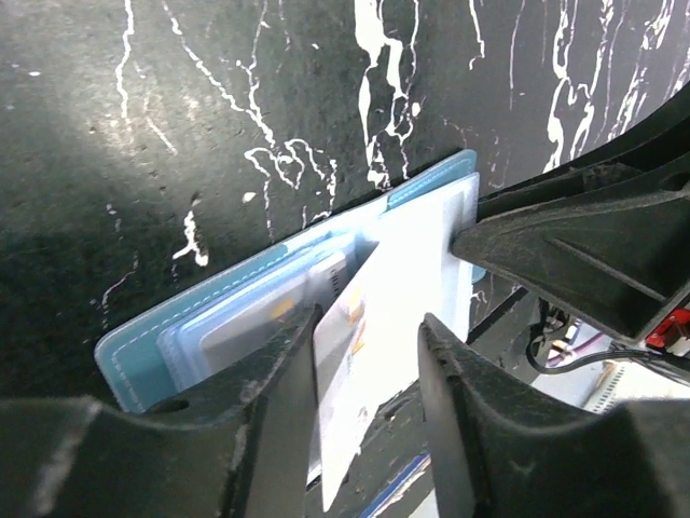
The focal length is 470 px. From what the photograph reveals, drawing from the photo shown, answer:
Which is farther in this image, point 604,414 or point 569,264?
point 569,264

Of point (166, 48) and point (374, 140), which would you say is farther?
point (374, 140)

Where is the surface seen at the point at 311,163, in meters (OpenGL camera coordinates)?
(-0.010, 0.029, -0.141)

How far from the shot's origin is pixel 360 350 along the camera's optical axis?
6.75 inches

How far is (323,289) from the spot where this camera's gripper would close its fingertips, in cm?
2.0

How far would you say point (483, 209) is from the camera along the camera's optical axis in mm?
198

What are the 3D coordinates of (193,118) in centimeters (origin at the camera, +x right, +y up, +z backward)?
(-3.5, 3.3, -11.1)

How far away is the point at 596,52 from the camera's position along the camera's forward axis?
0.846ft

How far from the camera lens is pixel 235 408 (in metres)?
0.074

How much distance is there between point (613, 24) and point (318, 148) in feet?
0.744

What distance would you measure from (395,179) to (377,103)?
0.031 m

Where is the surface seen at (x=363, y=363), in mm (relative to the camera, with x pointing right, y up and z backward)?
(7, -39, -177)

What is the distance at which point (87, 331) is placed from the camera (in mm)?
113

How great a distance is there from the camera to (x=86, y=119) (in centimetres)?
9.6

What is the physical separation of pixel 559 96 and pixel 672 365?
24.5 centimetres

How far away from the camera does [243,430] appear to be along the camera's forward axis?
6.5cm

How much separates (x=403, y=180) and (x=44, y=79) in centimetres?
11.7

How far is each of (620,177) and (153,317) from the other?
0.562ft

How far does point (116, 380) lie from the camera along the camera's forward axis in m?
0.122

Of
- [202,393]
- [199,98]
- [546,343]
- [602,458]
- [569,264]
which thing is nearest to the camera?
[602,458]

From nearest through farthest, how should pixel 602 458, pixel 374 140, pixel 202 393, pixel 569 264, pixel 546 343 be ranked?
pixel 602 458, pixel 202 393, pixel 374 140, pixel 569 264, pixel 546 343

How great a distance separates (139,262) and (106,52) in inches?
1.84

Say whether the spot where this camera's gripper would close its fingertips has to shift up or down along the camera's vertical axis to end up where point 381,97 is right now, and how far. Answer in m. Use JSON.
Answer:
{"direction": "up", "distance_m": 0.071}

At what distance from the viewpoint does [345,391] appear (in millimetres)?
173

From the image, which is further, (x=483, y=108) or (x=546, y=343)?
(x=546, y=343)

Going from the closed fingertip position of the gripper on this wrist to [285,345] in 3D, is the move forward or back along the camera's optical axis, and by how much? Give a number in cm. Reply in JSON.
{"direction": "back", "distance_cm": 3.7}

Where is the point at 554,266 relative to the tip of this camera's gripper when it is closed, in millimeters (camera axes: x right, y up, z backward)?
(77, 16, -32)
